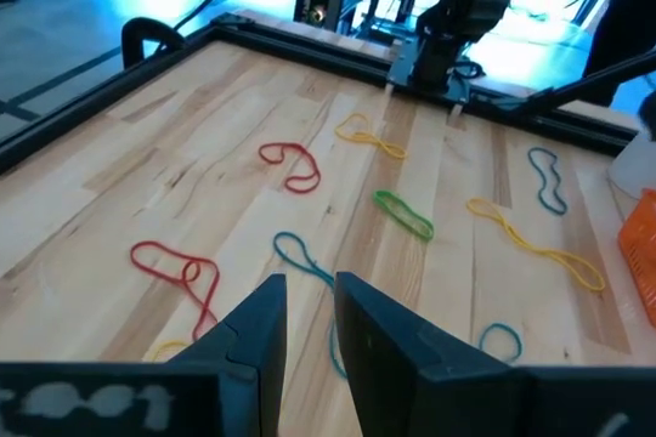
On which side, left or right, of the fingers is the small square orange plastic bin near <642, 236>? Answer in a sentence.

That's right.

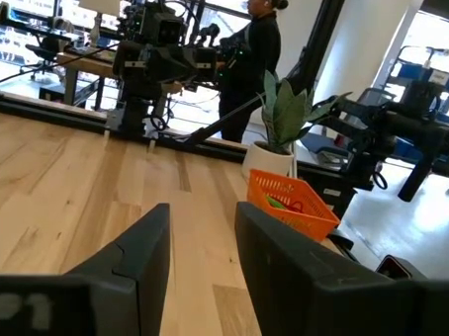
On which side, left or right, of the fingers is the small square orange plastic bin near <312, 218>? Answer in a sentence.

That's right.

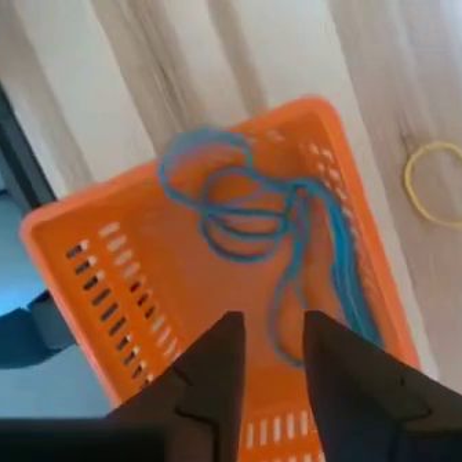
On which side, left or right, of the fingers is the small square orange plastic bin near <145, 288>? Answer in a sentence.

That's left.

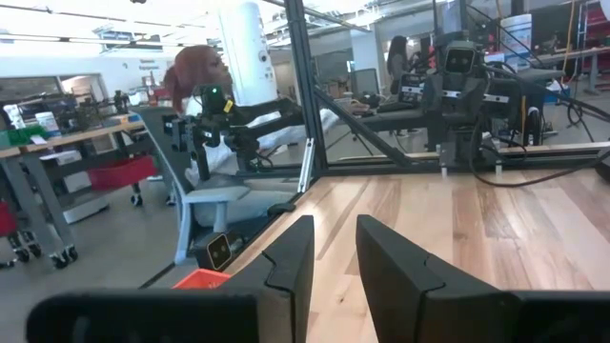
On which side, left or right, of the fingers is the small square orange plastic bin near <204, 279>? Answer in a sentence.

That's left.

